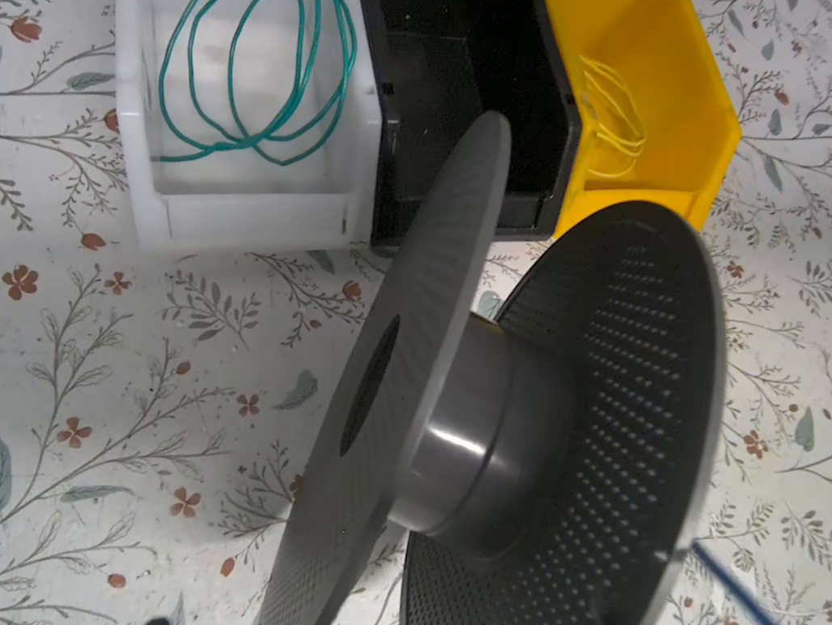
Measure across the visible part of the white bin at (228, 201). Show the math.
Real span ≈ 12.1 cm
Edges: (117, 63), (369, 55)
Span in the image = √((369 - 117)² + (63 - 55)²) = 252 px
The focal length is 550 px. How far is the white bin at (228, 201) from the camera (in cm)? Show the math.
Distance from the camera = focal length · real span / span in the image = 550 · 12.1 / 252 = 26.4 cm
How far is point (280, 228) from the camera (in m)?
0.289
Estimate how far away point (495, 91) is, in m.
0.380
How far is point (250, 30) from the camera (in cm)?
36.0
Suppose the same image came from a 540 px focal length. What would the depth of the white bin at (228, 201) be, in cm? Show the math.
Distance from the camera = focal length · real span / span in the image = 540 · 12.1 / 252 = 25.9 cm
